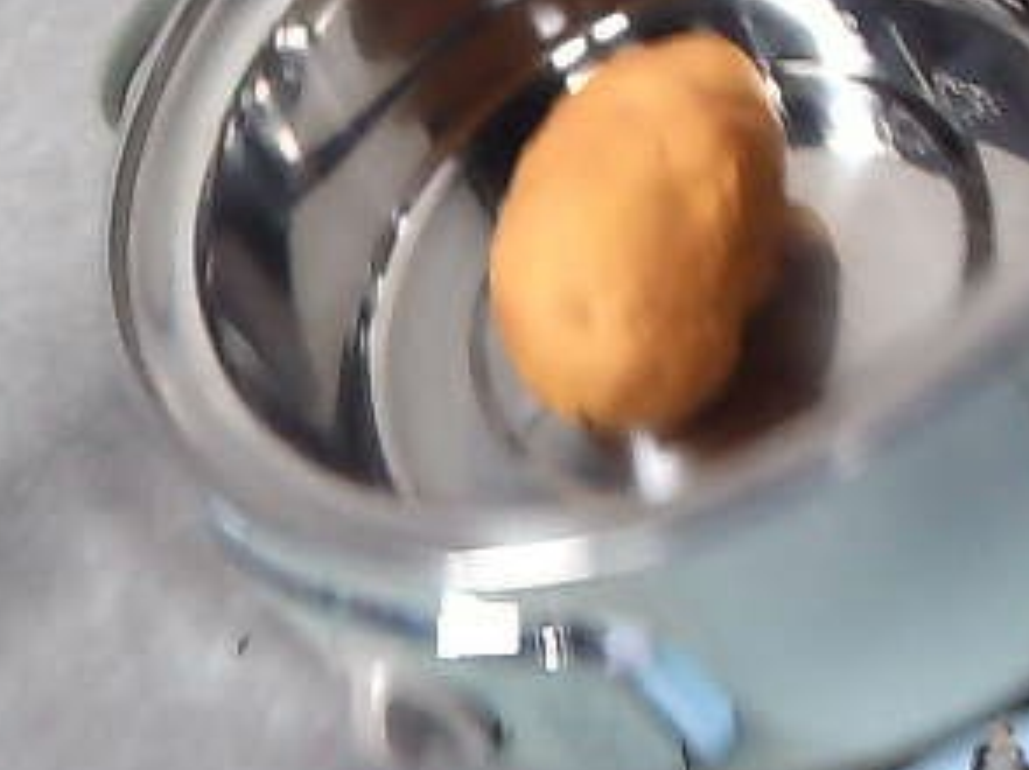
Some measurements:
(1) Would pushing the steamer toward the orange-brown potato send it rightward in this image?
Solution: no
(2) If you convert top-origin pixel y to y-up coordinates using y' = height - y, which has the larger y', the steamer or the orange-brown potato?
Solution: the orange-brown potato
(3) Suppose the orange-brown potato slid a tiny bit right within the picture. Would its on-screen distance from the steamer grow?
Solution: no
